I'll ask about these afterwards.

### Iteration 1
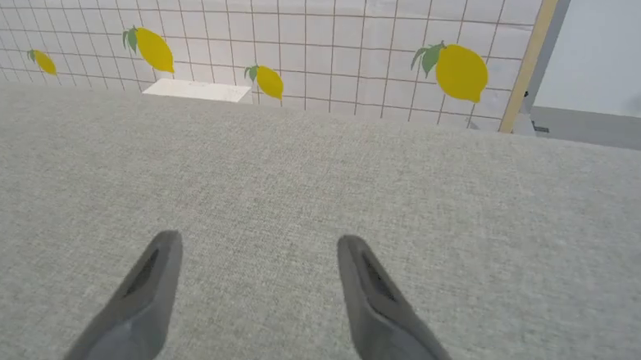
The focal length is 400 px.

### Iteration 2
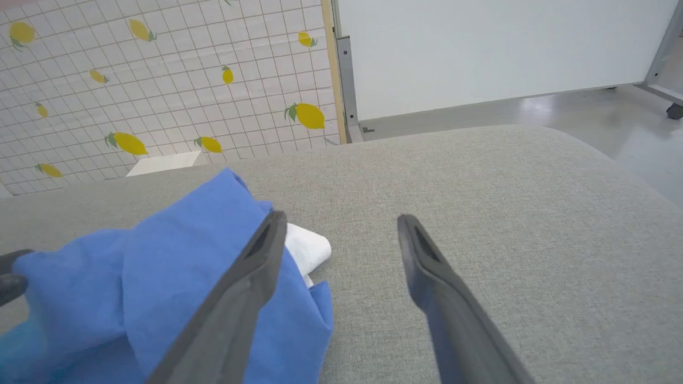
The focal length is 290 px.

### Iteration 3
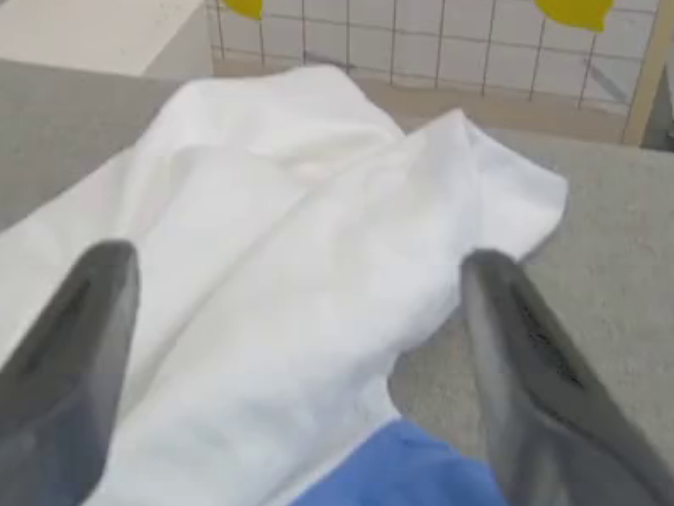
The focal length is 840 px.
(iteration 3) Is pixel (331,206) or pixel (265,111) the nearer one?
pixel (331,206)
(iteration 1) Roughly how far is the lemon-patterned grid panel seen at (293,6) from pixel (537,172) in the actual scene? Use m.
approximately 0.610 m
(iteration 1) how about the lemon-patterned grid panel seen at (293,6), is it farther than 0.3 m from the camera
yes
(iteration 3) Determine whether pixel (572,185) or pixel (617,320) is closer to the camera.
pixel (617,320)
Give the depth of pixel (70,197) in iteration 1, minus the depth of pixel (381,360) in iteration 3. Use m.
-0.043 m
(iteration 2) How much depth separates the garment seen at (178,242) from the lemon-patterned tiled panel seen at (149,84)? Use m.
approximately 0.627 m
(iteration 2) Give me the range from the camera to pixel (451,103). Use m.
approximately 1.102 m
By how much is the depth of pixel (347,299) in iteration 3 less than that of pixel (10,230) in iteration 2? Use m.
0.128 m
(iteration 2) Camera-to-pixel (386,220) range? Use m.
approximately 0.273 m
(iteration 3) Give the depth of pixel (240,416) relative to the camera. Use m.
approximately 0.196 m
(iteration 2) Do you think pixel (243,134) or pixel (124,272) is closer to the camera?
pixel (124,272)
